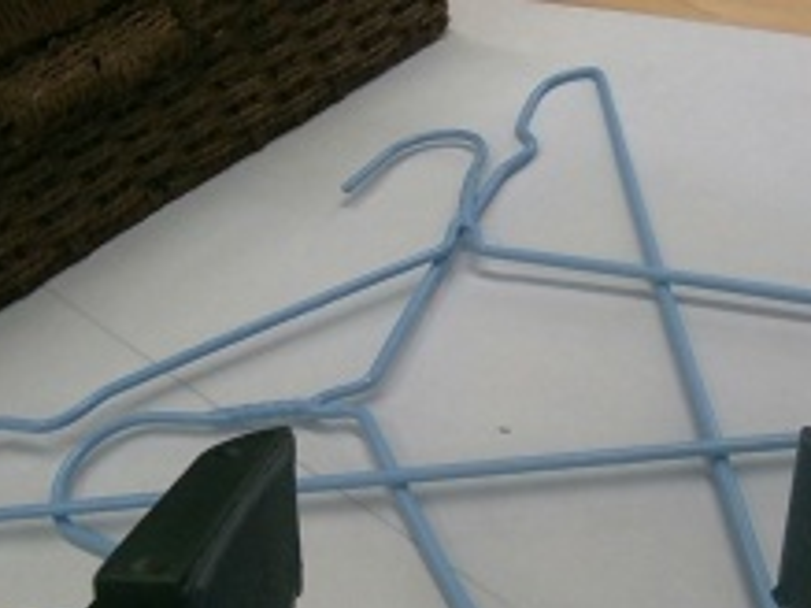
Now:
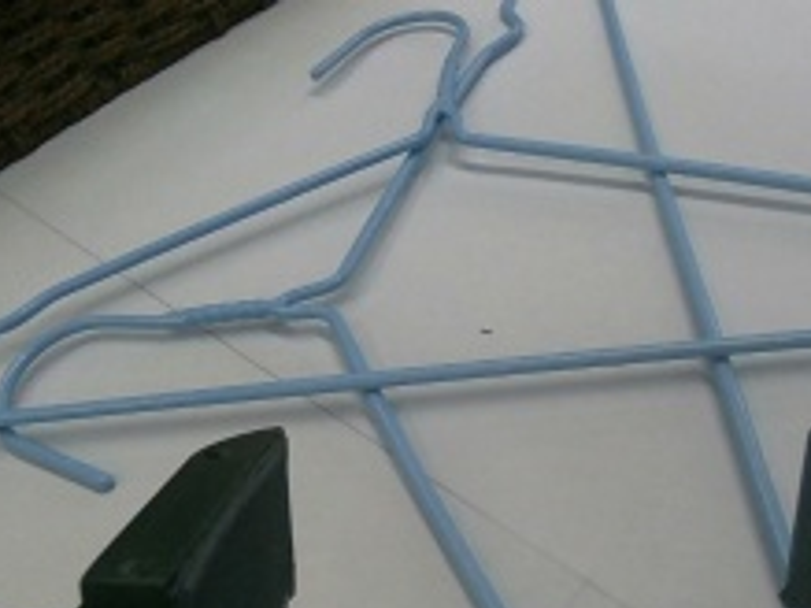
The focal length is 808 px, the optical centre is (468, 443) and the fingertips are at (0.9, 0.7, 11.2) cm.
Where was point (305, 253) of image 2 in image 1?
[338, 356]
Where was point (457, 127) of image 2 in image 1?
[476, 239]
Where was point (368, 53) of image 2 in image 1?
[394, 168]
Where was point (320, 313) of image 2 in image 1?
[351, 412]
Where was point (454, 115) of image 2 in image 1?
[473, 228]
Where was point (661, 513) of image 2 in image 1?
[666, 602]
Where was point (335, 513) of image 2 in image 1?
[366, 601]
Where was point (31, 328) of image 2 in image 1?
[85, 423]
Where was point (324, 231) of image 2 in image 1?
[355, 335]
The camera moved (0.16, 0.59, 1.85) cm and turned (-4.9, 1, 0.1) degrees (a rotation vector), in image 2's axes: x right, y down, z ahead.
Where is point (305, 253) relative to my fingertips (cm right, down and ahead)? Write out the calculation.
Match in image 1: (338, 356)
Lens distortion: small
Without the rotation = (338, 356) rotated by (4.9, -1, -0.1) degrees = (321, 285)
Parallax in y = 285 − 253 = 32 px
Pixels from centre = 285 − 443 = -158 px
Depth = (focal length × move down − pixels from centre × move ahead) / parallax = (808 × 0.59 − (-158) × 1.85) / 32 = (476.72 − (-292.3)) / 32 = 769.02 / 32 = 24.0 cm
Right of the camera = (x − centre x) × depth / focal length = (305 − 468) × 24.0 / 808 = -4.8 cm
Down from the camera = (y − centre y) × depth / focal length = (253 − 443) × 24.0 / 808 = -5.6 cm
Offset = (right, down, depth) − fingertips = (-4.8, -5.6, 24.0) − (0.9, 0.7, 11.2) = (-5.7, -6.3, 12.8) cm
Would the fingertips close on that exact spot? no
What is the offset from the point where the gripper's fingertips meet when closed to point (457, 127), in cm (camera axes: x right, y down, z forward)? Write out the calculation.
Match in image 1: (476, 239)
Lens distortion: small
Without the rotation = (476, 239) rotated by (4.9, -1, -0.1) degrees = (461, 164)
Parallax in y = 164 − 127 = 37 px
Pixels from centre = 164 − 443 = -279 px
Depth = (focal length × move down − pixels from centre × move ahead) / parallax = (808 × 0.59 − (-279) × 1.85) / 37 = (476.72 − (-516.15)) / 37 = 992.87 / 37 = 26.8 cm
Right of the camera = (x − centre x) × depth / focal length = (457 − 468) × 26.8 / 808 = -0.4 cm
Down from the camera = (y − centre y) × depth / focal length = (127 − 443) × 26.8 / 808 = -10.5 cm
Offset = (right, down, depth) − fingertips = (-0.4, -10.5, 26.8) − (0.9, 0.7, 11.2) = (-1.3, -11.2, 15.6) cm
Would the fingertips close on that exact spot? no
